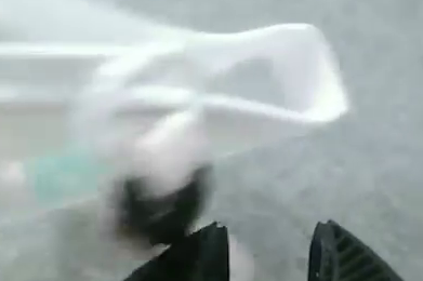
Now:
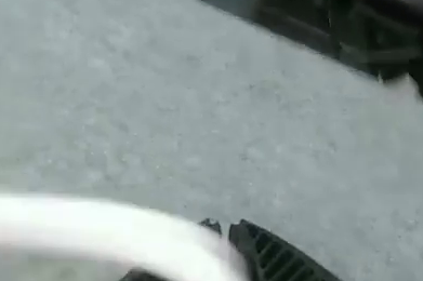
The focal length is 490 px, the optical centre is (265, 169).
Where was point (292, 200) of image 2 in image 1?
out of view
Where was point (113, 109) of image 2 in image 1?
[331, 44]
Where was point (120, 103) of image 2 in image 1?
[338, 38]
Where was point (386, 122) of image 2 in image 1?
out of view
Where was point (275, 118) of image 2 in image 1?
out of view
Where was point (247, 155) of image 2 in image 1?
out of view
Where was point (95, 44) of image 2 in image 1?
out of view
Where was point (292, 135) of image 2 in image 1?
out of view
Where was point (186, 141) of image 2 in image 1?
[390, 83]
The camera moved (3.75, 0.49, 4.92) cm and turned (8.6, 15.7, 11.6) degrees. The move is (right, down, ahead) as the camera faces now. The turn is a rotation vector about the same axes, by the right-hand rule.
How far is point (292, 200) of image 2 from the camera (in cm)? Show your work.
Match in image 1: out of view, so can't triangulate
Depth by eye ≈ 35.7 cm
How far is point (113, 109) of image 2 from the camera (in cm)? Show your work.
Match in image 1: (331, 44)
Lens distortion: small
Without the rotation = (331, 44) rotated by (-8.6, -15.7, -11.6) degrees = (178, 122)
Disparity in x = 178 - 113 = 65 px
Pixels from centre = 178 - 265 = -87 px
Depth = (focal length · move right - pixels from centre · move ahead) / disparity = (490 · 3.75 - (-87) · 4.92) / 65 = (1837.5 - (-428.04)) / 65 = 2265.54 / 65 = 34.9 cm
